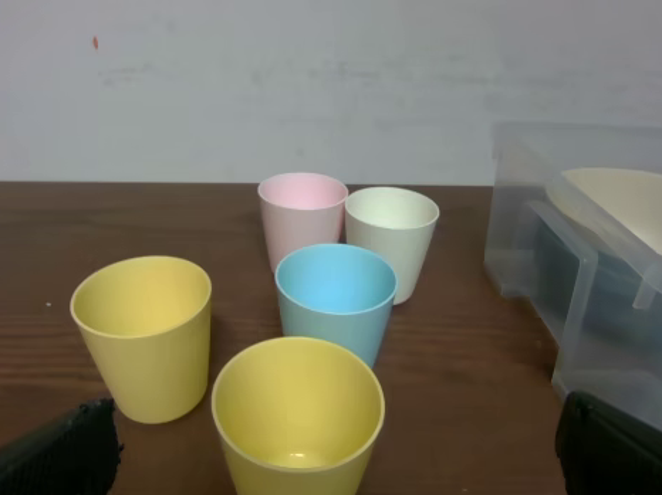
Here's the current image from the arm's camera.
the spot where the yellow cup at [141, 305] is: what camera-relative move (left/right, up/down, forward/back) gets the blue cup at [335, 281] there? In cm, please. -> 12.4 cm left; 1.4 cm down; 2.9 cm back.
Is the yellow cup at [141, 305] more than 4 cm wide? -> Yes.
